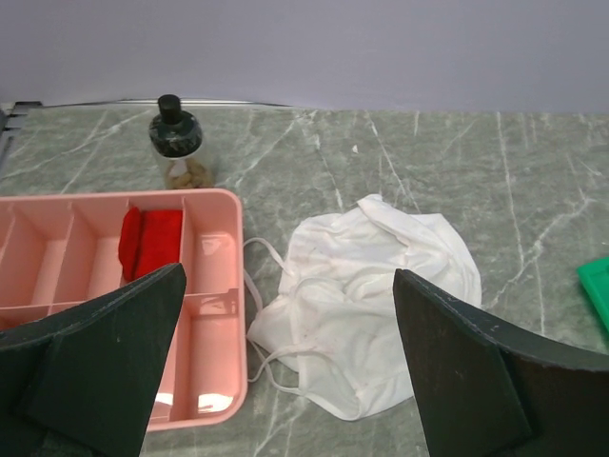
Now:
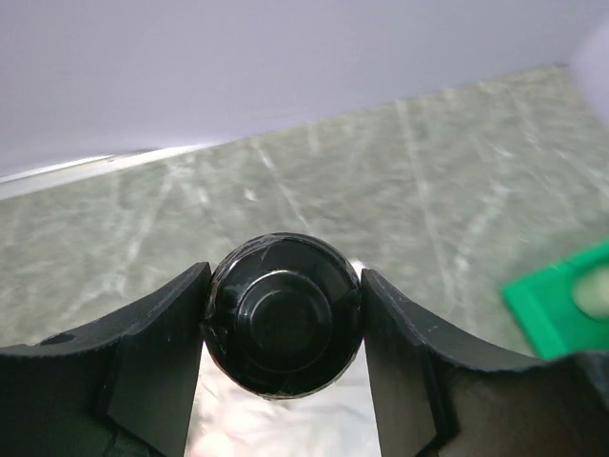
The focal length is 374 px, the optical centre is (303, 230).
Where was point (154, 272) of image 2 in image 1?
[265, 182]
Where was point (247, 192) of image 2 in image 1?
[353, 146]
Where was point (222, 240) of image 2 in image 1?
[325, 173]
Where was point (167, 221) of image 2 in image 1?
[285, 150]
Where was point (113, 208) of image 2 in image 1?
[245, 132]
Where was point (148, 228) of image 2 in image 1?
[268, 151]
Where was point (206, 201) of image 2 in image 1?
[318, 144]
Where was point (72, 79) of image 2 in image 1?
[257, 18]
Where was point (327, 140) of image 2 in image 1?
[428, 126]
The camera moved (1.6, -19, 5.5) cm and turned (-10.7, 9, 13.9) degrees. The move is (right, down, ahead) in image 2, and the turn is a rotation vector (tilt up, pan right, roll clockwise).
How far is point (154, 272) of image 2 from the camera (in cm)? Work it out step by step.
Same point in image 1: (265, 182)
Lens distortion: small
Without the rotation = (265, 182) rotated by (10.7, -9, -13.9) degrees = (182, 125)
Parallax in y = 125 − 272 = -147 px
Pixels from centre = 125 − 230 = -105 px
Depth = (focal length × move down − pixels from centre × move ahead) ÷ parallax = (374 × (-19) − (-105) × 5.5) ÷ (-147) = (-7106 − (-577.5)) ÷ (-147) = -6528.5 ÷ (-147) = 44.4 cm
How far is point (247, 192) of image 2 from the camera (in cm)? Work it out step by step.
Same point in image 1: (353, 146)
Lens distortion: small
Without the rotation = (353, 146) rotated by (10.7, -9, -13.9) degrees = (264, 67)
Parallax in y = 67 − 192 = -125 px
Pixels from centre = 67 − 230 = -163 px
Depth = (focal length × move down − pixels from centre × move ahead) ÷ parallax = (374 × (-19) − (-163) × 5.5) ÷ (-125) = (-7106 − (-896.5)) ÷ (-125) = -6209.5 ÷ (-125) = 49.7 cm
